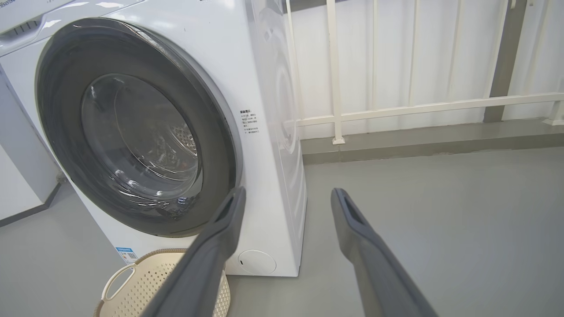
[request] Looking at this photo, what's the depth of the white railing at (397,109)? Give it in meters.
[reply] 1.051
[request] Looking at this photo, what's the depth of the surface at (408,256)? Give it in meters.
[reply] 0.585
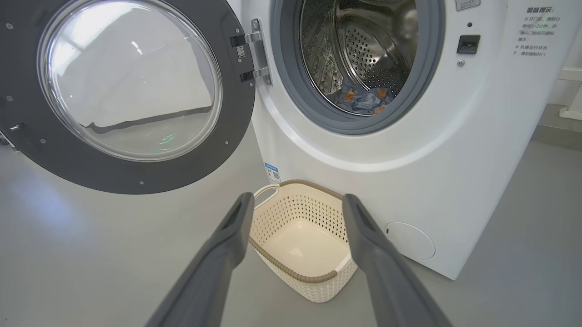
[request] Looking at this photo, what's the depth of the surface at (435,169)? Give it in meters.
[reply] 0.343
[request] Looking at this photo, what's the depth of the drum at (373,46)? Give it in meters.
[reply] 0.619
